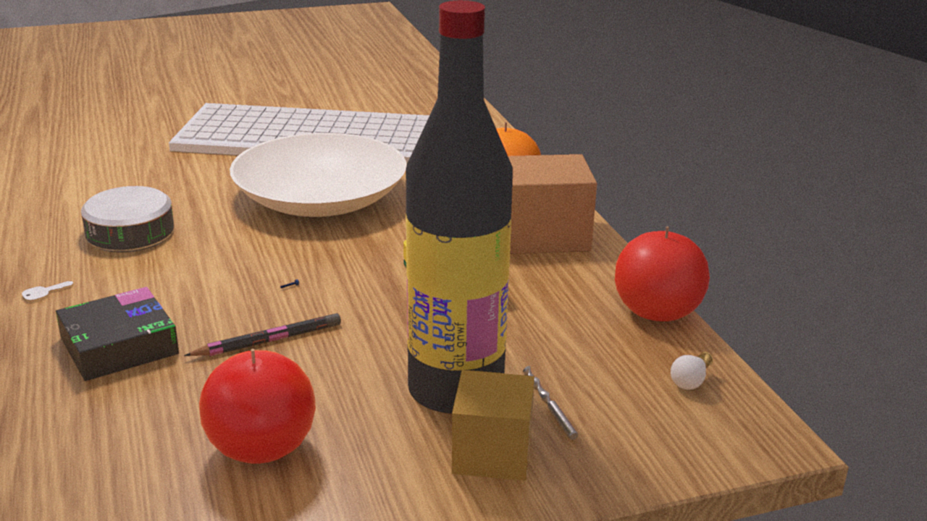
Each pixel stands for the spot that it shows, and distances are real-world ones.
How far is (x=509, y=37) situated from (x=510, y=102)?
0.730 meters

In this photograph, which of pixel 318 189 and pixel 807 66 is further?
pixel 807 66

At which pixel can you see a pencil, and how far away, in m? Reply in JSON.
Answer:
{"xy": [267, 336], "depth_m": 0.888}

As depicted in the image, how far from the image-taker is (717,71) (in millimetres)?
3818

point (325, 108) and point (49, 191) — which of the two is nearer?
point (49, 191)

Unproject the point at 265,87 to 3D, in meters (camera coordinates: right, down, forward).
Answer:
(-0.268, -0.233, 1.446)

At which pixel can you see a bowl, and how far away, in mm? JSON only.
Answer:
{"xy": [318, 173], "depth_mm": 1185}

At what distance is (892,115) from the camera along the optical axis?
345.9 cm

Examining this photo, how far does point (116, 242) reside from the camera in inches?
40.06

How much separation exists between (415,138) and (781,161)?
2.105 m

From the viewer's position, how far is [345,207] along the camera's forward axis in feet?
3.483

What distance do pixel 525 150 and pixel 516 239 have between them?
4.71 inches

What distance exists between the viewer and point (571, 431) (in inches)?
30.77

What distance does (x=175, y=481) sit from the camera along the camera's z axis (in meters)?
0.737

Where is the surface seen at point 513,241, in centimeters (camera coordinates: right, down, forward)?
(4.8, -1.8, 103.1)

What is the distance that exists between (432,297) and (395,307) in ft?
0.603

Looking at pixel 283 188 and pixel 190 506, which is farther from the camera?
pixel 283 188

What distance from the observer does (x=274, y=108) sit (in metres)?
1.330

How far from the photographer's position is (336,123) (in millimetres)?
1288
